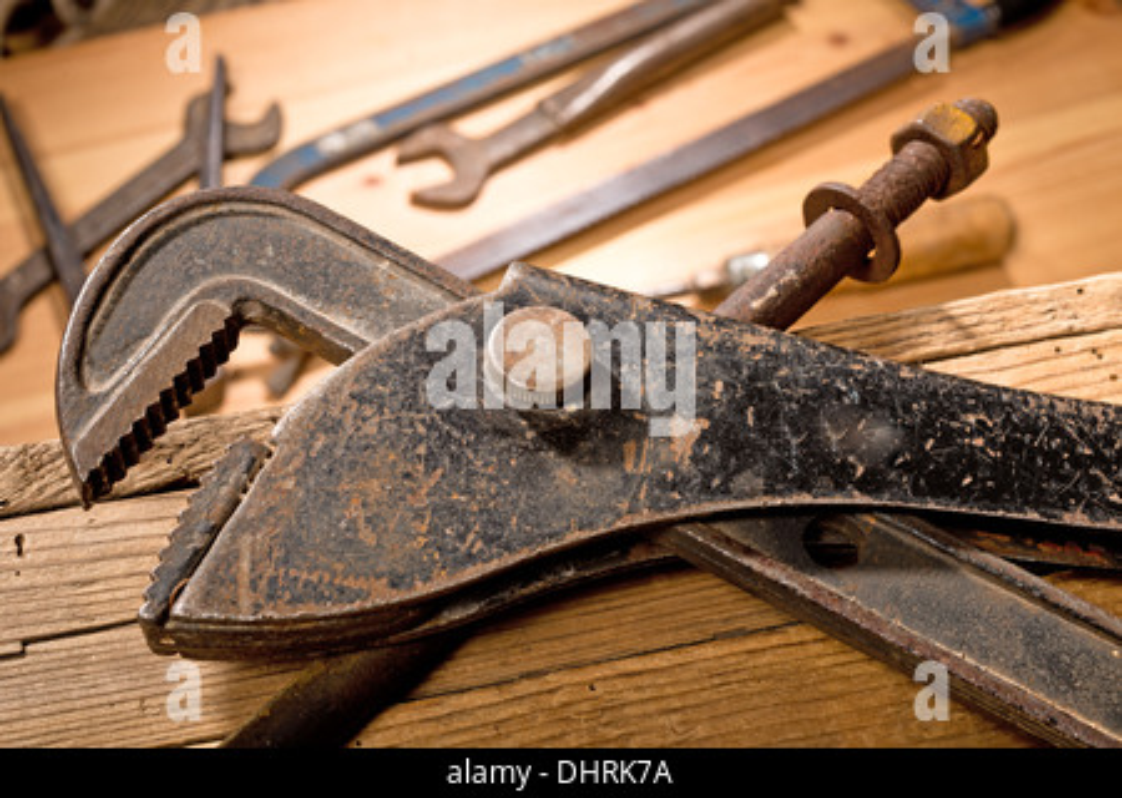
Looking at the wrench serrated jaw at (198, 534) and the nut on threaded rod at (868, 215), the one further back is the nut on threaded rod.
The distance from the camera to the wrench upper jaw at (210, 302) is 36.6 cm.
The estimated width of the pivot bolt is 2.4 cm.
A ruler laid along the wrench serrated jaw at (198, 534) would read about 4.9 cm.
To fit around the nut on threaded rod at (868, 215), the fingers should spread 2.6 cm.
